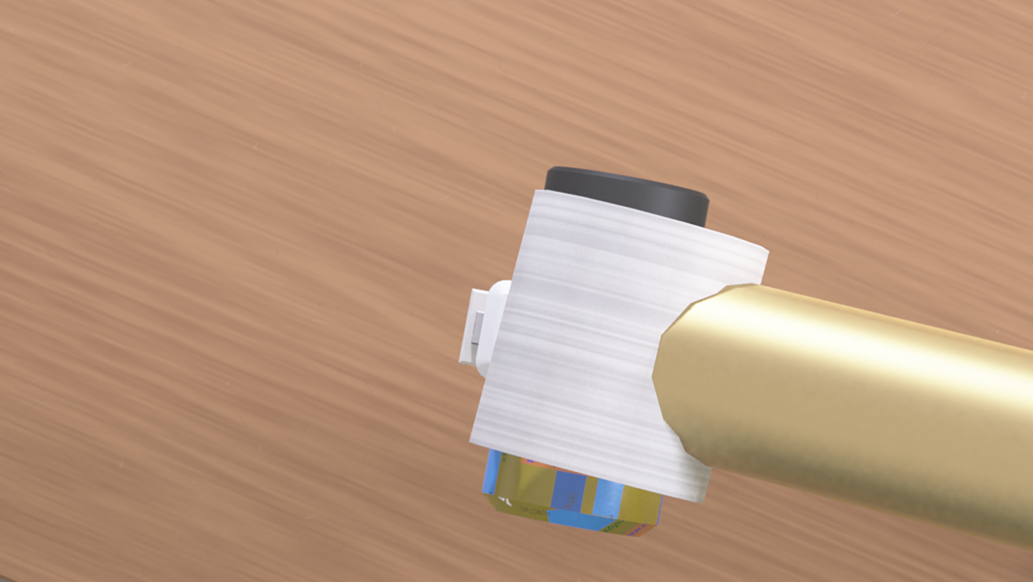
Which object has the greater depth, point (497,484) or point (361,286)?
Between point (361,286) and point (497,484), the one that lies farther from the camera is point (361,286).
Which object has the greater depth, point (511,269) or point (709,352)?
Between point (709,352) and point (511,269), the one that lies farther from the camera is point (511,269).
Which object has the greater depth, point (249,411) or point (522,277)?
Between point (522,277) and point (249,411), the one that lies farther from the camera is point (249,411).
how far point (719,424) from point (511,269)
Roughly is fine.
The direct distance between point (719,424) and point (511,269) works out to 2 ft.
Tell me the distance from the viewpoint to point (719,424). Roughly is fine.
The camera is separated from point (719,424) by 4 ft.
